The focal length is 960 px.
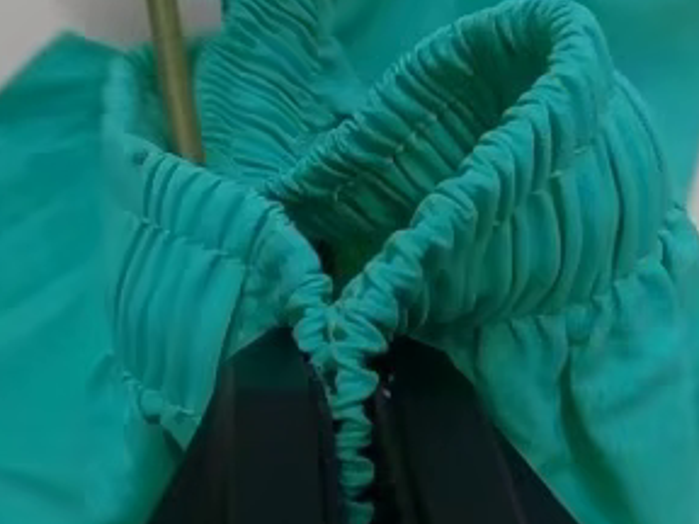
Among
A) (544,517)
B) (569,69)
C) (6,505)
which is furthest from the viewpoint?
(6,505)

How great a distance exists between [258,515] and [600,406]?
0.06 metres

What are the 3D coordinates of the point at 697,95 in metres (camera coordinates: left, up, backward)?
(-0.124, 0.060, -0.363)

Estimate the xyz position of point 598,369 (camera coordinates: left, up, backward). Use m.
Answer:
(-0.029, -0.013, -0.116)

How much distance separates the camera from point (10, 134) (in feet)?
0.85

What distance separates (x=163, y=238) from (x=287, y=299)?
0.03 m

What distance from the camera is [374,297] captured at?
0.286ft

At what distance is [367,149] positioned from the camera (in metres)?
0.12

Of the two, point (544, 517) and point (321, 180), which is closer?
point (544, 517)

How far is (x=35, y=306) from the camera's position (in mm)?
239

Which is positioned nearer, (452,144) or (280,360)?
(280,360)

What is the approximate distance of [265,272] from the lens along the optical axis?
10.0 centimetres

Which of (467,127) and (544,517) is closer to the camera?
(544,517)

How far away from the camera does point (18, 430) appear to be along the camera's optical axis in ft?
0.74

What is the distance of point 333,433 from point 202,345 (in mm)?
35

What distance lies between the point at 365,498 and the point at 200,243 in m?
0.04

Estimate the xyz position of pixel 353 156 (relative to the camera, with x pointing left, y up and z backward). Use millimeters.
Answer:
(0, 13, -121)

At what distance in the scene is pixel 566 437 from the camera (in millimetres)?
119

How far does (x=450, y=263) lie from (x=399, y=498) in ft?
0.10

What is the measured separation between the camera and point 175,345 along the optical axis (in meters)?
0.11

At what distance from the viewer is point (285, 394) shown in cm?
7.7

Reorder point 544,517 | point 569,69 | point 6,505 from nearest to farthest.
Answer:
1. point 544,517
2. point 569,69
3. point 6,505

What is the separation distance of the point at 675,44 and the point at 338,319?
1.014 ft
